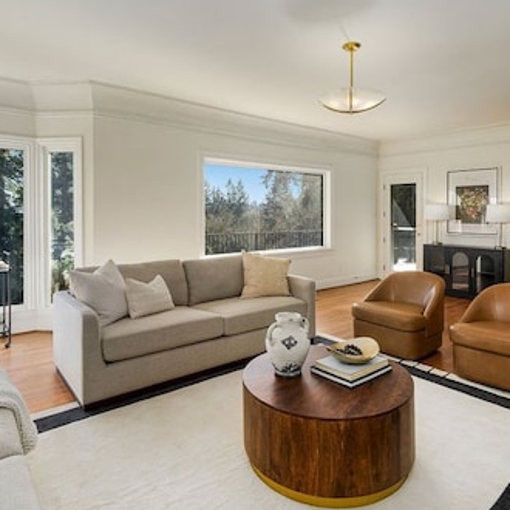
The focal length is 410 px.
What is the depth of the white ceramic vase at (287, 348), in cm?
224.2
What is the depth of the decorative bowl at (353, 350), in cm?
236.3
